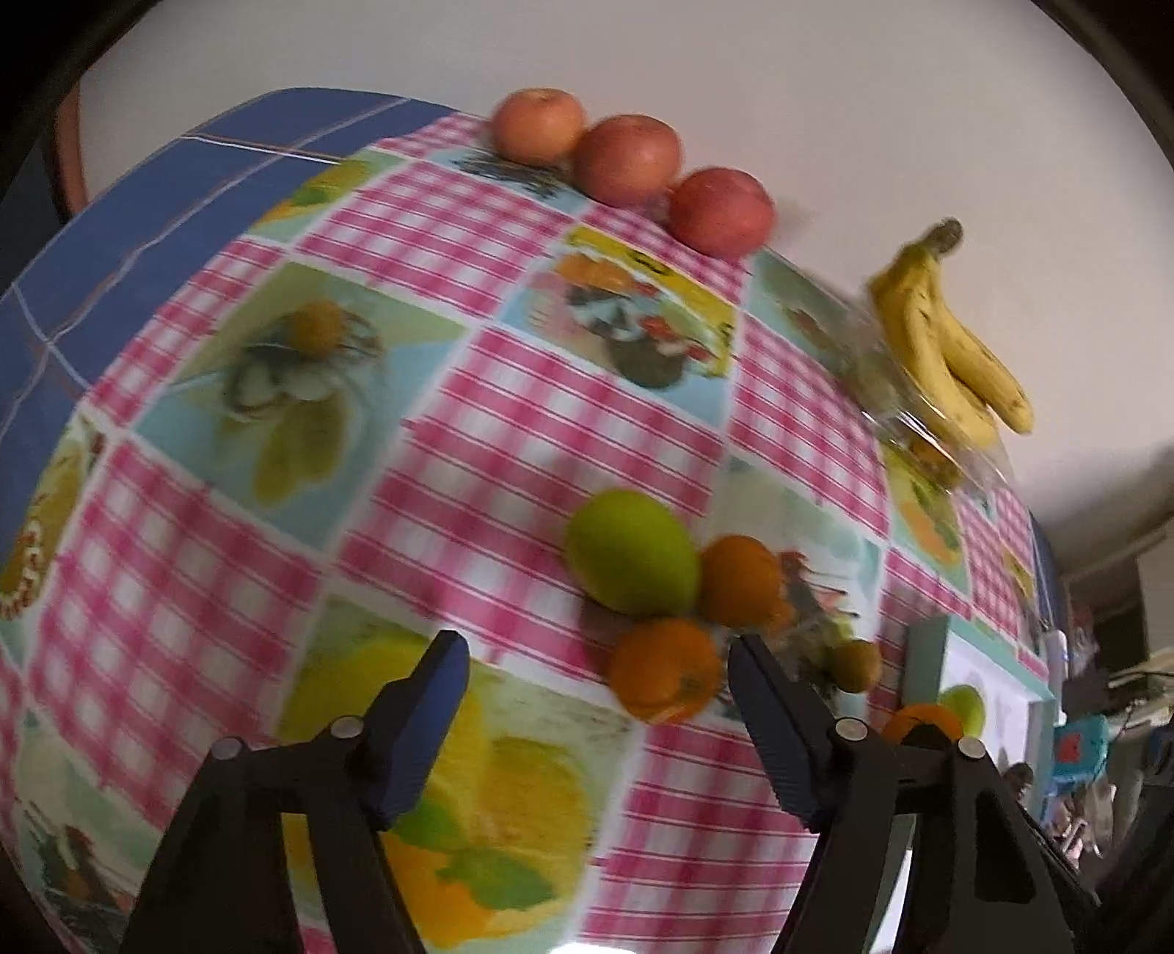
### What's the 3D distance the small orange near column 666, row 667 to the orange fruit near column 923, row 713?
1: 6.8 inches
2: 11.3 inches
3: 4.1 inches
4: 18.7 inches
3: 4.1 inches

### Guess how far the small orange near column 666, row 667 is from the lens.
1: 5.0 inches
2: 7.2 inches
1: 5.0 inches

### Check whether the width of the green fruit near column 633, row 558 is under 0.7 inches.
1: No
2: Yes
1: No

